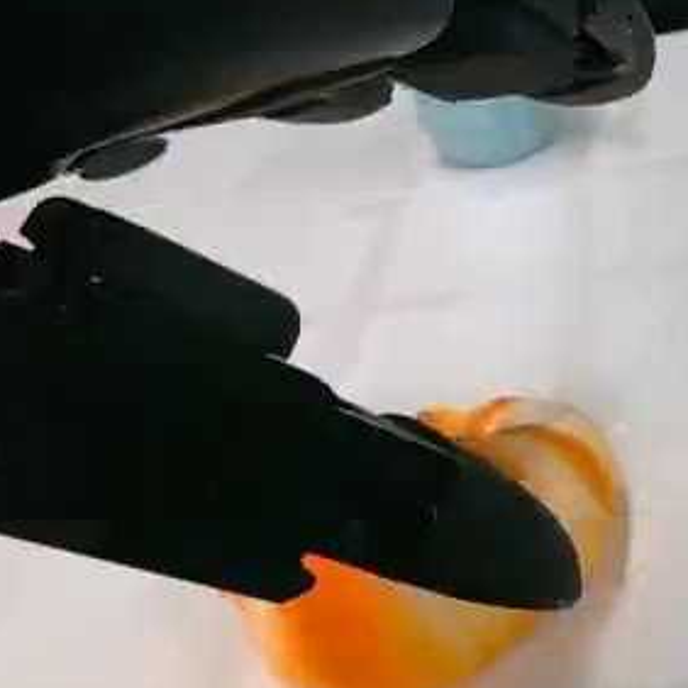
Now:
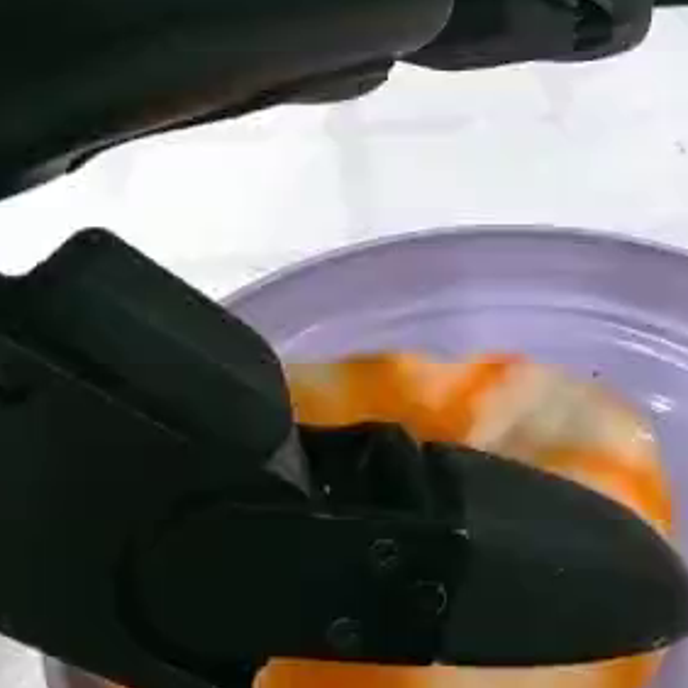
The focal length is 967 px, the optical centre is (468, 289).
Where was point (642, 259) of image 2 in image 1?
out of view
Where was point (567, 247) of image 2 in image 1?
out of view
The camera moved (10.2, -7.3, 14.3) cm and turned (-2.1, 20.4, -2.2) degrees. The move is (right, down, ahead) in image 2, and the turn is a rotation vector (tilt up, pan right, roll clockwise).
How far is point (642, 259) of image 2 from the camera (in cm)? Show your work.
Same point in image 1: out of view, so can't triangulate
Depth by eye ≈ 27.6 cm
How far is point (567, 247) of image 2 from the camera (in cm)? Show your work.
Same point in image 1: out of view, so can't triangulate
Depth by eye ≈ 27.9 cm
